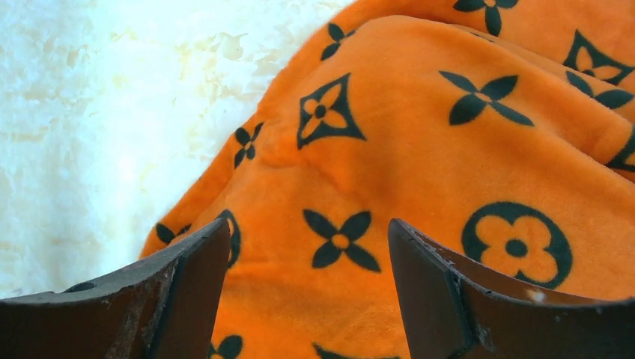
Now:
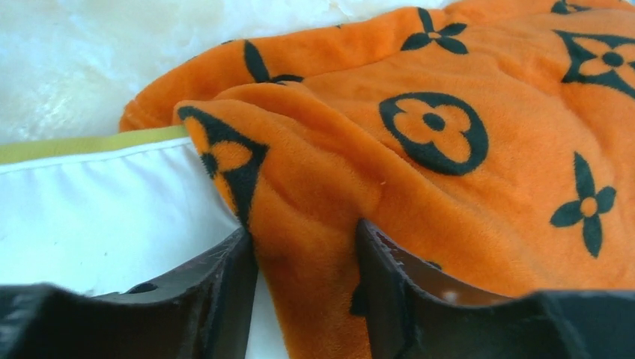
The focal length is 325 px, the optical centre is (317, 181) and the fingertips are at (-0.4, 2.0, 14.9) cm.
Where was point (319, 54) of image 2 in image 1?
[194, 204]
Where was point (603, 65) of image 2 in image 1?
[316, 121]
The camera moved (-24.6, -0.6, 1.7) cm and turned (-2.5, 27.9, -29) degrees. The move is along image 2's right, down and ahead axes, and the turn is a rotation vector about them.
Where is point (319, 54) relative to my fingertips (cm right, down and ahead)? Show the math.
In image 1: (194, 204)
Lens distortion: small
Without the rotation = (194, 204) rotated by (2.5, -27.9, 29) degrees = (-33, 57)
Parallax in x = -33 - 319 = -352 px
Pixels from centre = -33 - 317 = -350 px
Depth = (focal length * move right - pixels from centre * move ahead) / parallax = (325 * (-24.6) - (-350) * 1.7) / (-352) = (-7995 - (-595)) / (-352) = -7400 / (-352) = 21.0 cm
Right of the camera = (x - centre x) * depth / focal length = (319 - 317) * 21.0 / 325 = 0.1 cm
Down from the camera = (y - centre y) * depth / focal length = (54 - 181) * 21.0 / 325 = -8.2 cm
From the fingertips = (right, down, depth) - fingertips = (0.1, -8.2, 21.0) - (-0.4, 2.0, 14.9) = (0.5, -10.2, 6.1) cm
Between the fingers? no
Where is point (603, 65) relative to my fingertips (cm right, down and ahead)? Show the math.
In image 1: (316, 121)
Lens distortion: small
Without the rotation = (316, 121) rotated by (2.5, -27.9, 29) degrees = (190, 65)
Parallax in x = 190 - 603 = -413 px
Pixels from centre = 190 - 317 = -127 px
Depth = (focal length * move right - pixels from centre * move ahead) / parallax = (325 * (-24.6) - (-127) * 1.7) / (-413) = (-7995 - (-215.9)) / (-413) = -7779.1 / (-413) = 18.8 cm
Right of the camera ≈ 16.8 cm
Down from the camera ≈ -6.8 cm
From the fingertips = (right, down, depth) - fingertips = (16.8, -6.8, 18.8) - (-0.4, 2.0, 14.9) = (17.2, -8.8, 3.9) cm
Between the fingers? no
